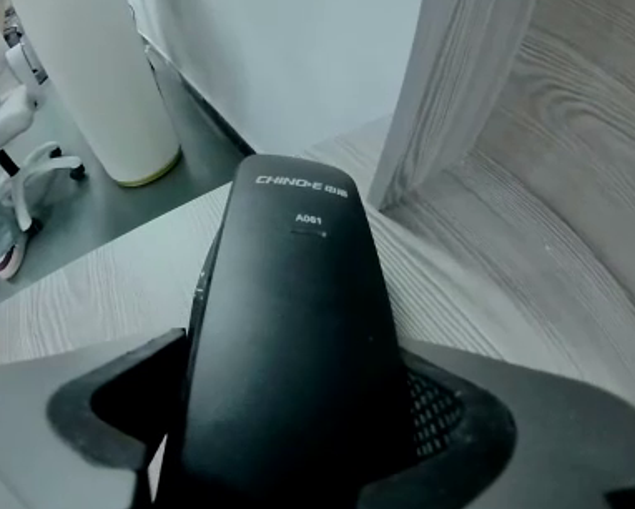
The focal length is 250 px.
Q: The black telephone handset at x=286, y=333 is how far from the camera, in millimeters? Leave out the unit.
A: 74
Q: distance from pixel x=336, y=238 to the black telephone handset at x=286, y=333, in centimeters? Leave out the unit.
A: 4.0
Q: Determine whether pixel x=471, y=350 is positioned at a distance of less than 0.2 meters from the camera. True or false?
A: True.
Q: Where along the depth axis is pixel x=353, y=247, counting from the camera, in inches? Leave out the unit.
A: 3.8
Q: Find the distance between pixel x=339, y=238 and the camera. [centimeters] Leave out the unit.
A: 9.6
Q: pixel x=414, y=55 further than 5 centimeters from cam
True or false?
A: True.
